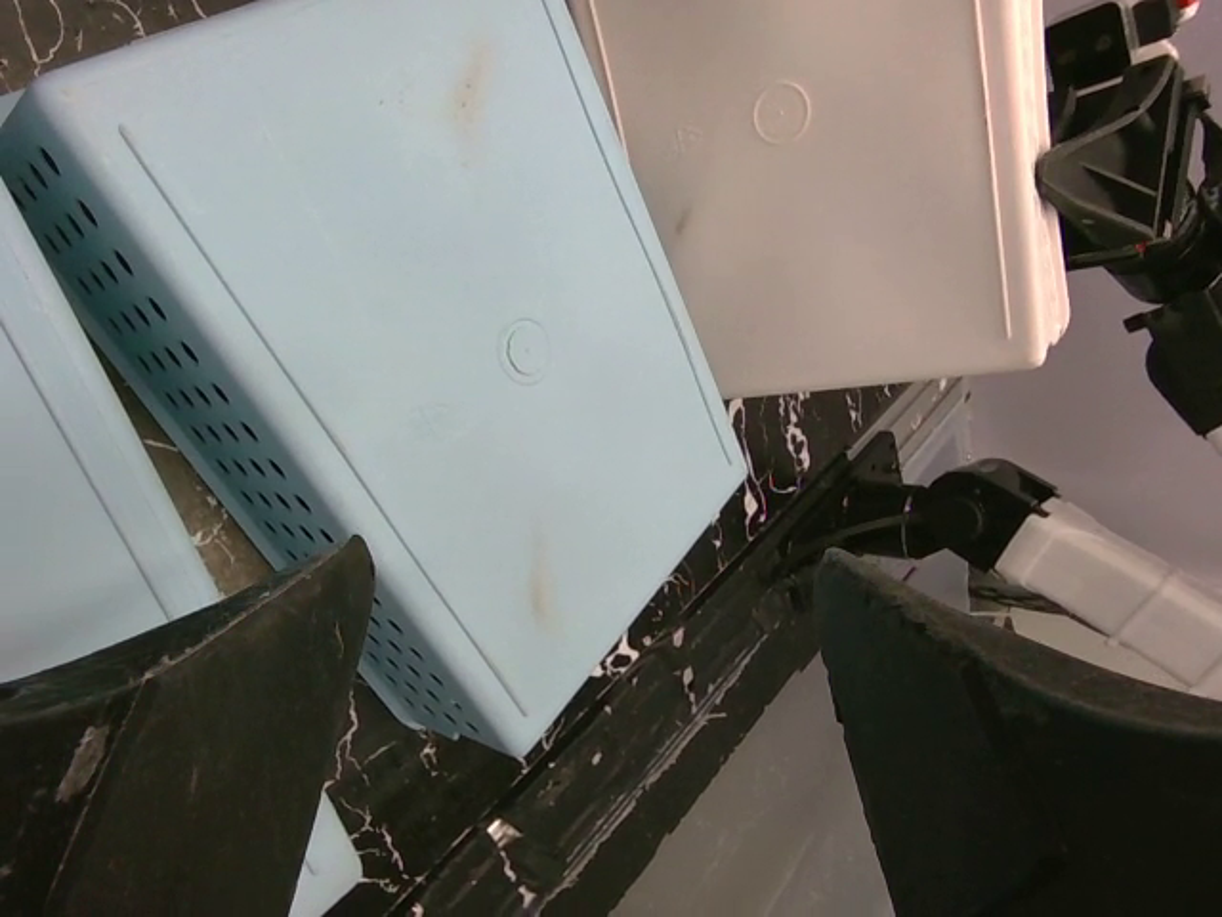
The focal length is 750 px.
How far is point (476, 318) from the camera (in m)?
0.268
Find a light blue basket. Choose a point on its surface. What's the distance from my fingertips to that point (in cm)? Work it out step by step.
Where the fingertips would meet: at (588, 559), depth ≈ 14.9 cm
Light blue basket: at (346, 228), depth ≈ 23.3 cm
Ahead = object depth − fingertip depth = 23.3 − 14.9 = 8.4 cm
Right of the fingertips ≈ -7.7 cm
Down from the fingertips ≈ -9.3 cm
Total distance = √(ahead² + right² + down²) = √(8.4² + (-7.7)² + (-9.3)²) = 14.7 cm
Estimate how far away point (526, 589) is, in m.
0.290
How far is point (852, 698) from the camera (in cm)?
12.4
